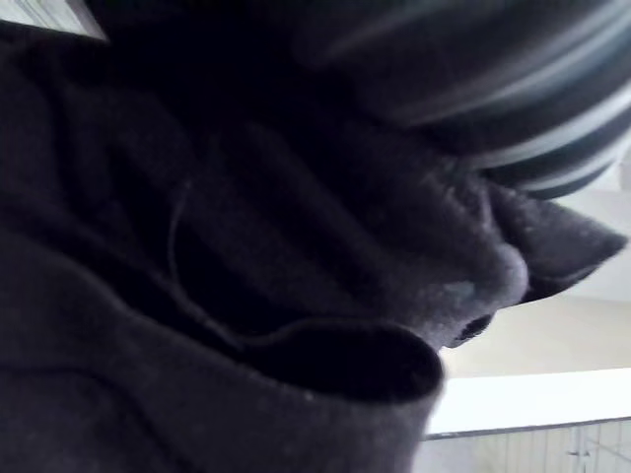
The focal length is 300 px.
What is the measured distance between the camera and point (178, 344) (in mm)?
70

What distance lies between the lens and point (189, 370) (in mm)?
67

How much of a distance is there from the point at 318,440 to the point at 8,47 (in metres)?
0.120

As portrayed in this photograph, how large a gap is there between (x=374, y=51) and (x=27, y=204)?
3.57 inches

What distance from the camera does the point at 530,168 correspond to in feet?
0.208

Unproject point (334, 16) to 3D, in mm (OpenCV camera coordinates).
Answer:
(2, -47, 61)

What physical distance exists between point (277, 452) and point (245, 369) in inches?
0.72

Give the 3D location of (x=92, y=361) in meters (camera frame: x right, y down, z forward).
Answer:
(-0.054, 0.027, 0.069)

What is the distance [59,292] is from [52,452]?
0.121ft

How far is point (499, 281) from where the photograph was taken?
0.200 ft

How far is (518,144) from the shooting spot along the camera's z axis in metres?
0.062

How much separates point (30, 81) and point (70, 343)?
2.72 inches

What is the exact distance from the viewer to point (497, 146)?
70 millimetres

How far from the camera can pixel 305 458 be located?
0.208 ft

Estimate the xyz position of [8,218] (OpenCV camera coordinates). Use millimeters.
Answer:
(-68, -6, 63)

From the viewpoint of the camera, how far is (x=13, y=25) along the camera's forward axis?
2.96 inches

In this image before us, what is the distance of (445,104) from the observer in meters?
0.068
